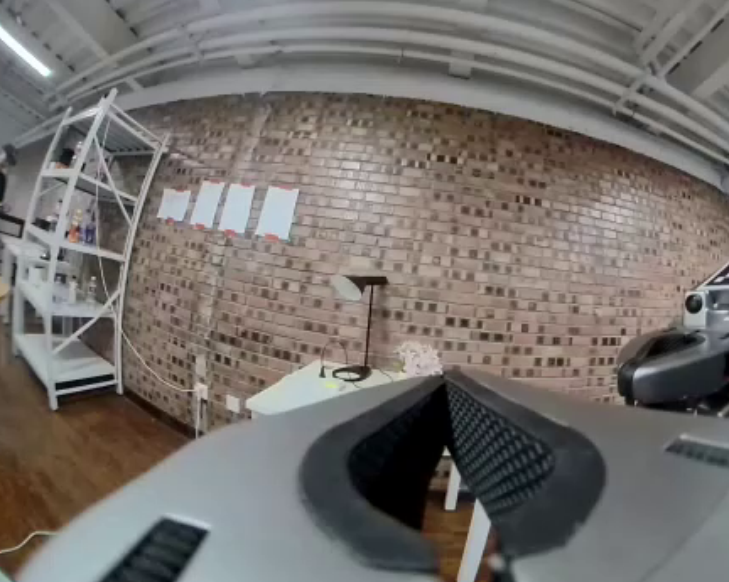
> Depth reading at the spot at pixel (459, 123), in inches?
approx. 48.8 in
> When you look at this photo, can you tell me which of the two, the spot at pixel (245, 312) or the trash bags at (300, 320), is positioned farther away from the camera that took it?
I can't find the trash bags in this picture.
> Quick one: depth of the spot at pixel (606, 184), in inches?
approx. 40.5 in
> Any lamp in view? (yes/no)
yes
